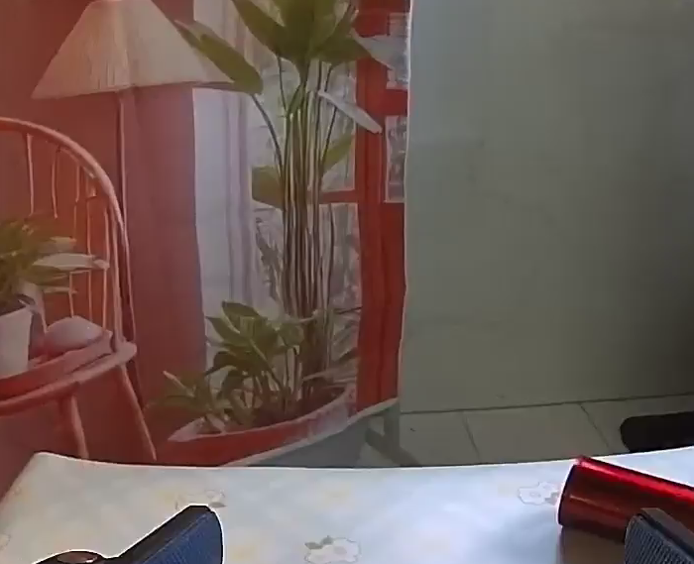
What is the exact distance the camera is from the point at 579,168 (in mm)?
1491

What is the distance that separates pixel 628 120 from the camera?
4.782 ft

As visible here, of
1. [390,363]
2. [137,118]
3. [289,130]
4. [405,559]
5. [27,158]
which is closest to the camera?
[405,559]

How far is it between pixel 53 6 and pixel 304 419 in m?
0.758

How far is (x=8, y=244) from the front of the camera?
84.5 centimetres

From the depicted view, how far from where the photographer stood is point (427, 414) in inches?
64.85

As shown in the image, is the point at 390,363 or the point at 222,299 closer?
the point at 222,299

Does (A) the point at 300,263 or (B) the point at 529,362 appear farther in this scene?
(B) the point at 529,362

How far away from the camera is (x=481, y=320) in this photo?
1598 millimetres

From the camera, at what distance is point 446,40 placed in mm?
1373

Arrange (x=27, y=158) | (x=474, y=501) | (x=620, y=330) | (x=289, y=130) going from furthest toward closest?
(x=620, y=330), (x=289, y=130), (x=27, y=158), (x=474, y=501)

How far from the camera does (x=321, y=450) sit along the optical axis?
126.0 cm

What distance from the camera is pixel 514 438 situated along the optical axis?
156.9 cm

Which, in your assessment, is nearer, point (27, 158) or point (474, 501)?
point (474, 501)

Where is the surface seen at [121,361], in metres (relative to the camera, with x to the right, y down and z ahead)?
(-0.315, 0.106, 0.995)

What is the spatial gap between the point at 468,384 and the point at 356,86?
2.636ft

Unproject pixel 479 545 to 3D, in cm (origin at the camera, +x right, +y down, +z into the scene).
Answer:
(10.4, 21.1, 56.0)

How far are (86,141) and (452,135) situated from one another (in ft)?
2.585

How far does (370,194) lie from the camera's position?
3.867 ft

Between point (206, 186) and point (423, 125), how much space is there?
1.892 ft

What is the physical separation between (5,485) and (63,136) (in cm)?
47.1

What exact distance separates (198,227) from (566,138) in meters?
0.825

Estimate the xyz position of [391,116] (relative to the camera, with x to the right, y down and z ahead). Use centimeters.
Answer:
(6.7, -26.5, 116.3)
